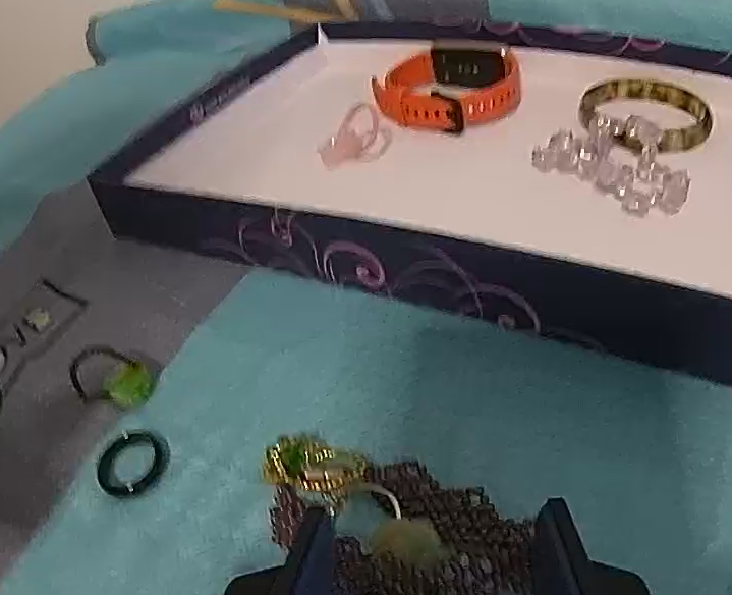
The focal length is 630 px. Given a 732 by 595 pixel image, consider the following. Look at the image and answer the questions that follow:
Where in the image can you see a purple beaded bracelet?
(427,551)

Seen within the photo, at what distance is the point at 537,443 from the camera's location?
149 millimetres

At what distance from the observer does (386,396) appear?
171 millimetres

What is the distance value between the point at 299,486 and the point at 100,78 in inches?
19.21

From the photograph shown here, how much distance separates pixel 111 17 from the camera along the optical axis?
1.805ft

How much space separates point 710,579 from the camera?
111 millimetres

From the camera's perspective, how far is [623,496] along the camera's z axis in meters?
0.132

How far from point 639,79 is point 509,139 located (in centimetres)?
8.0

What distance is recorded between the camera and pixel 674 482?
0.432ft

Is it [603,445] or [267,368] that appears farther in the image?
[267,368]

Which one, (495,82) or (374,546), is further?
(495,82)

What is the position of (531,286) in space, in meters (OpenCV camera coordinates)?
(0.044, -0.003, 0.164)

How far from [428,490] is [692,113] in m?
0.225

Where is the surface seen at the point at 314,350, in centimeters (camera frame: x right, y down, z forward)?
(-1.6, 1.6, 19.1)

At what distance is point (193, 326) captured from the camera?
0.698 ft

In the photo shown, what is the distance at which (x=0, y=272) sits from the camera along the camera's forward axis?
277 millimetres

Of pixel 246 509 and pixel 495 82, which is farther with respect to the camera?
pixel 495 82

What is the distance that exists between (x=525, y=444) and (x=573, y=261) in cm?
4.8
